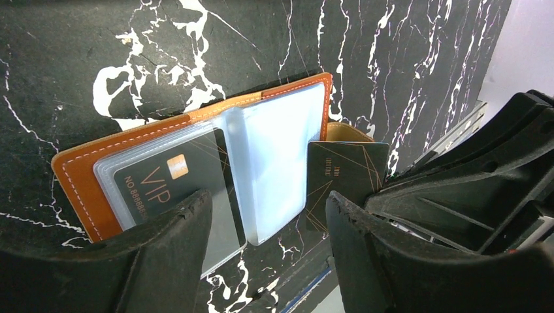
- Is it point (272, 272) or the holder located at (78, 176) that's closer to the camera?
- The holder located at (78, 176) is closest.
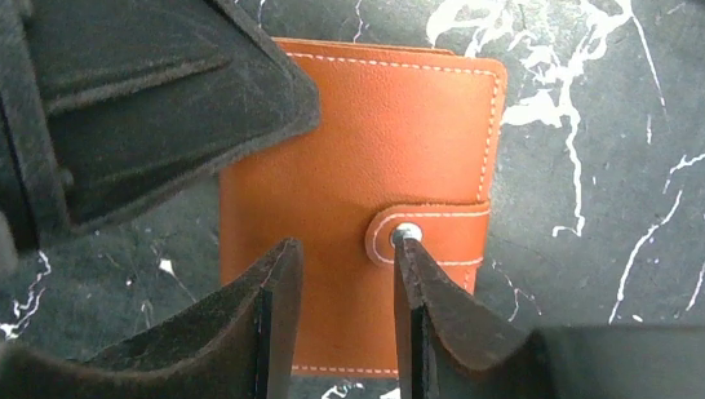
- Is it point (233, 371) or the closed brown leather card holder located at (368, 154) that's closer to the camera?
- Point (233, 371) is closest.
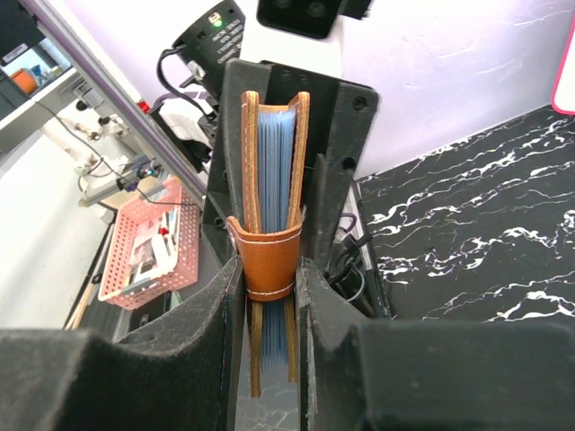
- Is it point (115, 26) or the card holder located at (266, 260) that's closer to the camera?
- The card holder located at (266, 260) is closest.
